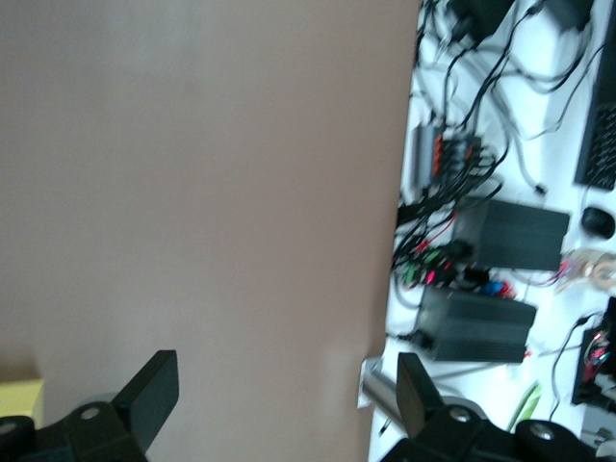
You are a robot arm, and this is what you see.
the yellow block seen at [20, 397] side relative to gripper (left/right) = left
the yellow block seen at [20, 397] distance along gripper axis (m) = 0.210
